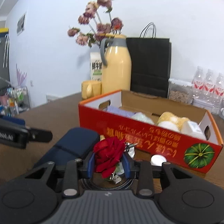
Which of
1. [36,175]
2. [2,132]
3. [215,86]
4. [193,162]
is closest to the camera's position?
[36,175]

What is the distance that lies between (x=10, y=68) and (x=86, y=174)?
9.340ft

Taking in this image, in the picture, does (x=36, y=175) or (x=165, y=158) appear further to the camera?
(x=165, y=158)

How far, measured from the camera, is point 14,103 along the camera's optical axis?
4.701ft

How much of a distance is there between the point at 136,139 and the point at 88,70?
0.811 metres

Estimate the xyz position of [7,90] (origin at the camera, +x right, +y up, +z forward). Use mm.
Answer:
(-1628, 379, 1496)

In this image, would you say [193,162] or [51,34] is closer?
[193,162]

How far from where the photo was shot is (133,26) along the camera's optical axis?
0.657 meters

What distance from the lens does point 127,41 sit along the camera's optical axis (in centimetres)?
62.0

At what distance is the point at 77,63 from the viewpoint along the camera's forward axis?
973mm

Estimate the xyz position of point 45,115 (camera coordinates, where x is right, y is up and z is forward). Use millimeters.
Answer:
(-238, -10, 416)

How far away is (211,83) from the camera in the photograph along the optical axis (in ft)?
1.639

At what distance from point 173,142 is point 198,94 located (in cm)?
49.4

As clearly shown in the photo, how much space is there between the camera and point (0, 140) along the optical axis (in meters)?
0.095

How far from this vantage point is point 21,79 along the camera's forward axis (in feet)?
5.310

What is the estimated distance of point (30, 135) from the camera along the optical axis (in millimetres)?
131

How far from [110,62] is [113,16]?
0.456 m

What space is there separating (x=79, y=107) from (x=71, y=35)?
63.8cm

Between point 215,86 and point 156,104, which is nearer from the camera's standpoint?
point 156,104

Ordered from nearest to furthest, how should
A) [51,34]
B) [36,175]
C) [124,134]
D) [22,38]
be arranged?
[36,175]
[124,134]
[51,34]
[22,38]

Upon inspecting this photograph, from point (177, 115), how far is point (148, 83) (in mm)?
275

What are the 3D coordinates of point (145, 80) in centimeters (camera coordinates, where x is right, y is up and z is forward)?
(16.9, 16.5, 62.6)

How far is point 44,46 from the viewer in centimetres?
112.9
